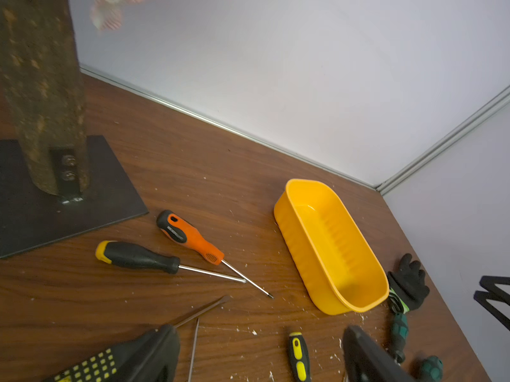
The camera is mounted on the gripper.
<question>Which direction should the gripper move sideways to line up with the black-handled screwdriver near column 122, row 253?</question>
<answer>left</answer>
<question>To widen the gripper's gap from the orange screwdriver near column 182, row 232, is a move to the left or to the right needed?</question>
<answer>right</answer>
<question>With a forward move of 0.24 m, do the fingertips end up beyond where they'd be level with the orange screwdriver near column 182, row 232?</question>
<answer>yep</answer>
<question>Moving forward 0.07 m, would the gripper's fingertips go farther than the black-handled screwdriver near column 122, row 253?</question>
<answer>nope</answer>
